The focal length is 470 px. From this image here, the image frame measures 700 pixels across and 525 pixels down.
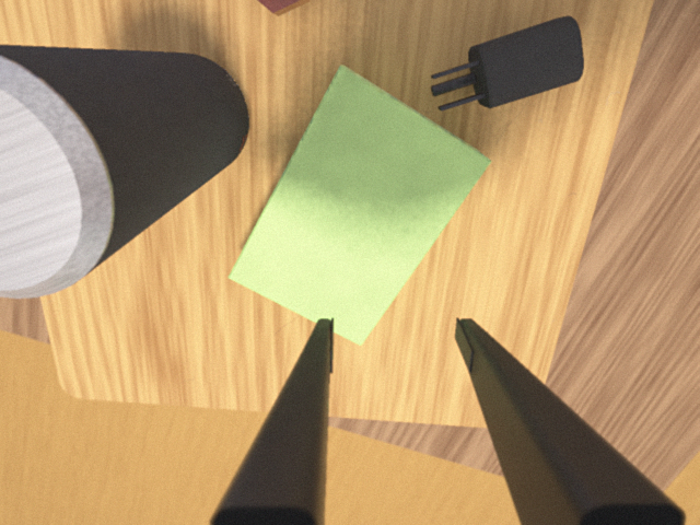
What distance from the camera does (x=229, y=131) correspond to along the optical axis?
0.180 m

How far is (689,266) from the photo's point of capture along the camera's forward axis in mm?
238

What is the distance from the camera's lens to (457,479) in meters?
1.239

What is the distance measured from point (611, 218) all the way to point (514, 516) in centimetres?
132.3

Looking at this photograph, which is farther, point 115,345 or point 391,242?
point 115,345

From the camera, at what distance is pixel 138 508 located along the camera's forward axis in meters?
1.318

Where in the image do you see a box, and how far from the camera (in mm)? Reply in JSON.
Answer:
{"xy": [357, 207], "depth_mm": 199}

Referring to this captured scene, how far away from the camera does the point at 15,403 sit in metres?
1.180

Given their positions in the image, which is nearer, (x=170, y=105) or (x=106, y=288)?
(x=170, y=105)

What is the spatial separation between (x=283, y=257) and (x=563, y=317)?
15.4 cm

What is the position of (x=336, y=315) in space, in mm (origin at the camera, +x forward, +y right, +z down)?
(220, -6, 25)

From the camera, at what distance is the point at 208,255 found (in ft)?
0.797

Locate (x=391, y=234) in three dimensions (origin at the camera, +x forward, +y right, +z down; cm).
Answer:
(20.4, 1.8, -1.2)

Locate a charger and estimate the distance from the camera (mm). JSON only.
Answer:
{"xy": [518, 65], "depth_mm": 176}

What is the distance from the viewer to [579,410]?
0.276 m

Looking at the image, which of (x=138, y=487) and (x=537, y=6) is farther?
(x=138, y=487)

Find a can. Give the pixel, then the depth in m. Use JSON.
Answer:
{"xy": [102, 152], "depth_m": 0.094}

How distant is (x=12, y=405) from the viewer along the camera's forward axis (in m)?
1.183

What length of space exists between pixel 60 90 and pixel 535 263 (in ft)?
0.705

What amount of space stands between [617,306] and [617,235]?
4.1cm
